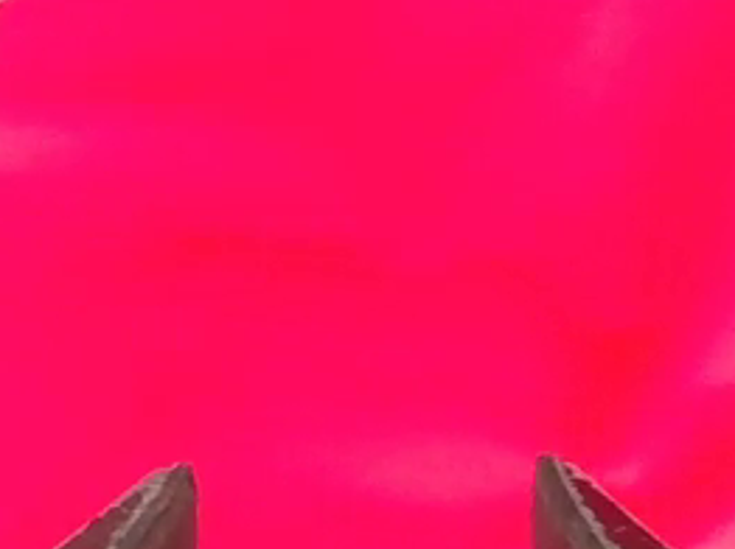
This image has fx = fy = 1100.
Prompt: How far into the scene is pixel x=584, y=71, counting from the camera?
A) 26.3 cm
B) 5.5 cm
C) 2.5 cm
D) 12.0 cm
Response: A

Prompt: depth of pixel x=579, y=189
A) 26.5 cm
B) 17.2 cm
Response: A

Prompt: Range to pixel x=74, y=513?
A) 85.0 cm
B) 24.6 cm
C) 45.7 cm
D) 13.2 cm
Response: B

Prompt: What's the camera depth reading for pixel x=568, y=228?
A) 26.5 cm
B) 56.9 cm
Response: A

